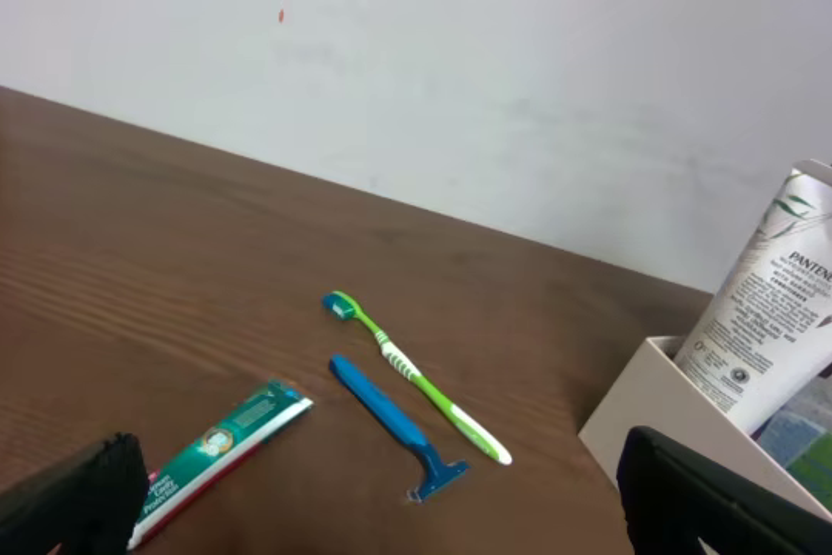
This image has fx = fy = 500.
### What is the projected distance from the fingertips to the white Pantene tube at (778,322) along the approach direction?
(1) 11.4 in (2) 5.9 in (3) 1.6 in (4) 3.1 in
2

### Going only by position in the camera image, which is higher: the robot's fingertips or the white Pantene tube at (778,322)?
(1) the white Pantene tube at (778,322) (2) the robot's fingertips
1

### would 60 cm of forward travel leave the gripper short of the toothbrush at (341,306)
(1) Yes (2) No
2

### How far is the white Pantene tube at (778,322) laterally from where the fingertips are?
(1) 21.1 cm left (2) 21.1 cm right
2

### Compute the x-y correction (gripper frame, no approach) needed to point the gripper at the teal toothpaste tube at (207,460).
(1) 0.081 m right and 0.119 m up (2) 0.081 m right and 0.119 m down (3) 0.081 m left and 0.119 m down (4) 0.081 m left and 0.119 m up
3

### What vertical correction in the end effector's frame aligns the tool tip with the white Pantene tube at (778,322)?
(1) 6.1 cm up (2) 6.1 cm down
2

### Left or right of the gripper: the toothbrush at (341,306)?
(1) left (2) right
1

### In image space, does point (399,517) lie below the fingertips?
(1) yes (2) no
1

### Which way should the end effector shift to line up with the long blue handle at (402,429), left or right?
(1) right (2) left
1

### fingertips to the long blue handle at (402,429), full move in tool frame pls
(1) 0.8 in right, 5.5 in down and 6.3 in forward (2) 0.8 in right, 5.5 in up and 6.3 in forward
1

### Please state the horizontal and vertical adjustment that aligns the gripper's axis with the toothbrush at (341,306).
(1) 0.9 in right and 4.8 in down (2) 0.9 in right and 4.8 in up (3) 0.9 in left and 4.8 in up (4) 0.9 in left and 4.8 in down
4

